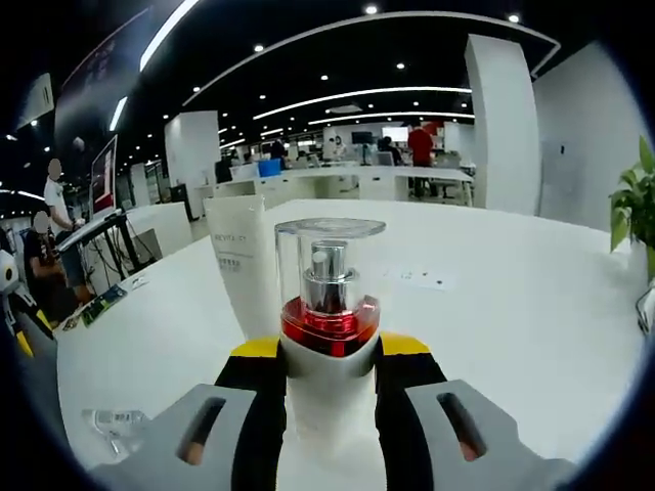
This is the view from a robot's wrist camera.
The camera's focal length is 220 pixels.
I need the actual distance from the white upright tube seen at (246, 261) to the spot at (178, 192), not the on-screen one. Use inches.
Roughly 199.2 inches in a straight line.
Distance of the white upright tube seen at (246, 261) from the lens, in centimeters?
Around 13.5 centimeters.
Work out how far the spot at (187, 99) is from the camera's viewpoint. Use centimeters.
It's 302.5 centimeters away.
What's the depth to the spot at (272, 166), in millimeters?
Estimated at 3020 millimeters.
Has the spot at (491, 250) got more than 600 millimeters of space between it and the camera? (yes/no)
no
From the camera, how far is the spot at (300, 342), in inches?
3.1 inches, roughly.
